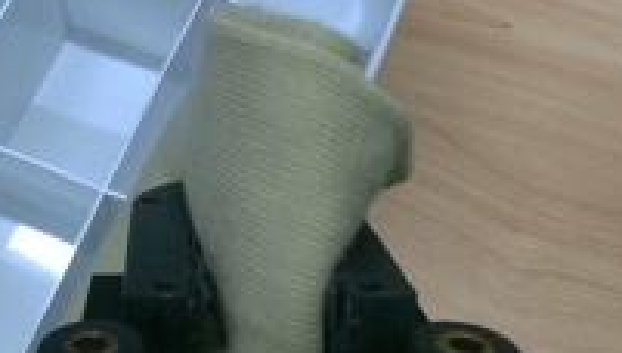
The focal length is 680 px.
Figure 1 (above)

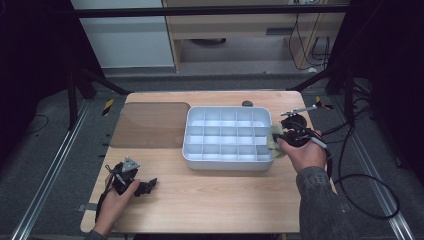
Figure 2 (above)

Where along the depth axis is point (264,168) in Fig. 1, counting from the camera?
8.1 centimetres
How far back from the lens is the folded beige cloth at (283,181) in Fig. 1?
8.1 centimetres
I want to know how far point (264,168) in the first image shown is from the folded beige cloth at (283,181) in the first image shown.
0.3 centimetres
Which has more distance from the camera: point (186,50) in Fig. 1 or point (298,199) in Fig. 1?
point (186,50) in Fig. 1
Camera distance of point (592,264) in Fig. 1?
27.1 centimetres
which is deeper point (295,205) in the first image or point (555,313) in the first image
point (555,313) in the first image
